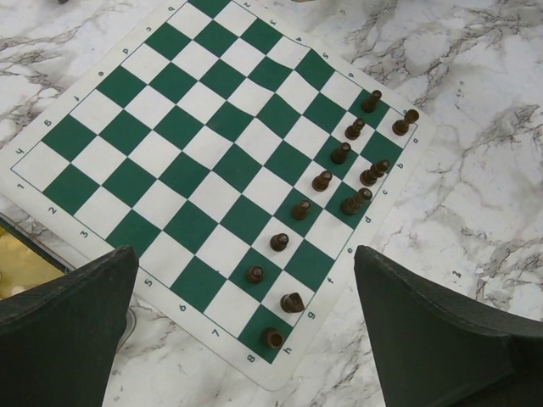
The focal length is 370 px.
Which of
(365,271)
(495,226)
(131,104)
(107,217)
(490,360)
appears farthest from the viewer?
(495,226)

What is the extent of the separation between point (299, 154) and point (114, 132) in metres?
0.186

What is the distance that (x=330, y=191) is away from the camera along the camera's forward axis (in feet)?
1.228

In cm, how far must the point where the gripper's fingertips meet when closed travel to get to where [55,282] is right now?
6.9

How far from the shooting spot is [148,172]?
13.77 inches

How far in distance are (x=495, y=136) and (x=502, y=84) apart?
0.252 ft

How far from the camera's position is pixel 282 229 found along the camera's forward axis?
35.5 cm

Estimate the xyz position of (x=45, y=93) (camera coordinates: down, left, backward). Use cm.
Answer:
(-11.0, 22.6, -35.9)

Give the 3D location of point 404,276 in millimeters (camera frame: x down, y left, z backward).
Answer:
(22, -39, -109)

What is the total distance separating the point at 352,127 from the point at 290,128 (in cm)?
6.5

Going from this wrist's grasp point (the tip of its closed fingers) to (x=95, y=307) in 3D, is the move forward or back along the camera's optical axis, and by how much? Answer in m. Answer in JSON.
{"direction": "back", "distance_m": 0.039}

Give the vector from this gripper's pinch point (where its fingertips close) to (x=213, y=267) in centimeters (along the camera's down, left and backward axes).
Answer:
(3.8, 4.2, -18.5)

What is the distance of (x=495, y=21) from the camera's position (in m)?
0.485

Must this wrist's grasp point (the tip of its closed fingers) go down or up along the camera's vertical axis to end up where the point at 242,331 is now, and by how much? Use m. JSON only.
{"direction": "down", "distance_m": 0.092}

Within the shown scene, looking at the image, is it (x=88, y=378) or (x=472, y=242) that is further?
(x=472, y=242)

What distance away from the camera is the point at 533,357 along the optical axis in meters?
0.054

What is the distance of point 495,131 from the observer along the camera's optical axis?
1.417ft

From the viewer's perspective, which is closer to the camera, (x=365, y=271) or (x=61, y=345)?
(x=61, y=345)

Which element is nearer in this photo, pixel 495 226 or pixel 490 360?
pixel 490 360

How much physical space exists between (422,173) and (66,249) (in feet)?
1.182

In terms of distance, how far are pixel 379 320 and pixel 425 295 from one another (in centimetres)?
3.1

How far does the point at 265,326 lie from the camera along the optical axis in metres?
0.326

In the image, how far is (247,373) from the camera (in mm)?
312

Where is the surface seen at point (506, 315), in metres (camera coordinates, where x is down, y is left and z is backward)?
(0.025, -0.053, -0.084)

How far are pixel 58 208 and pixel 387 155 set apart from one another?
0.330 meters

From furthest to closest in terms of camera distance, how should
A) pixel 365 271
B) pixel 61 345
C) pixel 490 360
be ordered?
pixel 365 271
pixel 61 345
pixel 490 360

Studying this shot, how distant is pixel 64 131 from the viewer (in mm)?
349
